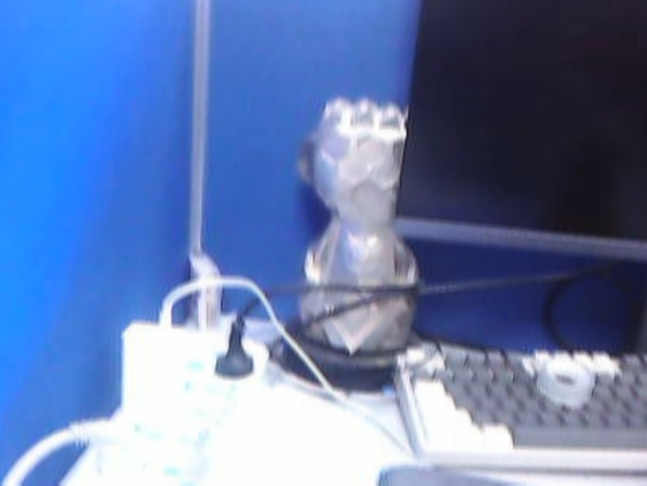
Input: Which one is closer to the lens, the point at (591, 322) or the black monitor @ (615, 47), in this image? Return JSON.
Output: {"value": "black monitor @ (615, 47)"}
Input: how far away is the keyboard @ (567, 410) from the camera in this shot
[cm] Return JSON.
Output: {"value_cm": 65.4}
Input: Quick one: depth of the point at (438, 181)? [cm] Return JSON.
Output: {"value_cm": 65.7}
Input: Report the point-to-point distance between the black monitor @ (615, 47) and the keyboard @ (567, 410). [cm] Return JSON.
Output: {"value_cm": 31.0}
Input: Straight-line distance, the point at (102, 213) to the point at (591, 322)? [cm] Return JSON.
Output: {"value_cm": 55.8}
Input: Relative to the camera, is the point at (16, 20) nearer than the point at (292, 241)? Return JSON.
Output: {"value": true}
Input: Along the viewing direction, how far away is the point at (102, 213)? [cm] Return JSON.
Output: {"value_cm": 57.0}
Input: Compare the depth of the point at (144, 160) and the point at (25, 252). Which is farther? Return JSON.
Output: {"value": "point at (144, 160)"}
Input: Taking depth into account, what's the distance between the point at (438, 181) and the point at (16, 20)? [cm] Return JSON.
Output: {"value_cm": 37.7}
